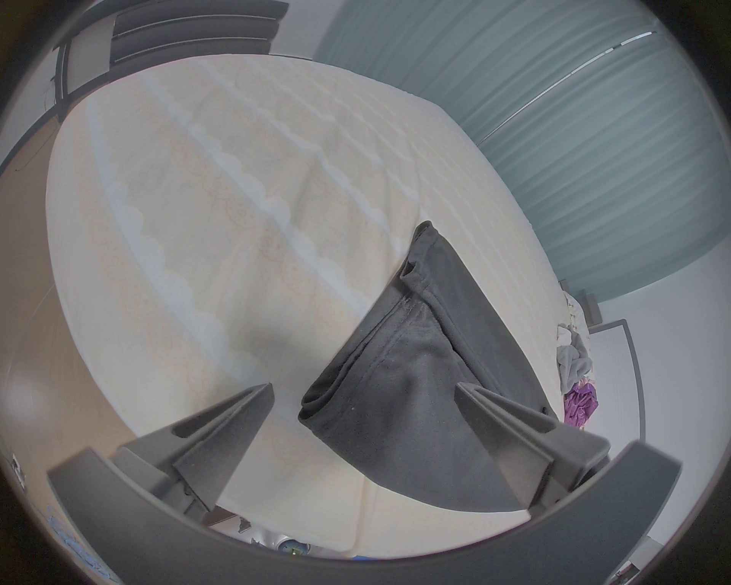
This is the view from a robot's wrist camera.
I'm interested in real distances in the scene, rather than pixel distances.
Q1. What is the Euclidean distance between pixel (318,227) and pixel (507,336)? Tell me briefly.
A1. Measured point to point, pixel (318,227) and pixel (507,336) are 26.3cm apart.

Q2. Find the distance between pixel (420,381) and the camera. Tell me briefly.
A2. From the lens, pixel (420,381) is about 13.3cm away.

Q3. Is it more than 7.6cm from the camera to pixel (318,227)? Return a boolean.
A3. True

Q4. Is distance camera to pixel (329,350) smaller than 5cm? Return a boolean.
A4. False

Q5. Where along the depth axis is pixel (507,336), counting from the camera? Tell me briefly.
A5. Pixel (507,336) sits 22.5cm from the camera.

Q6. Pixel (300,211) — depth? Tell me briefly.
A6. The camera is separated from pixel (300,211) by 12.7cm.

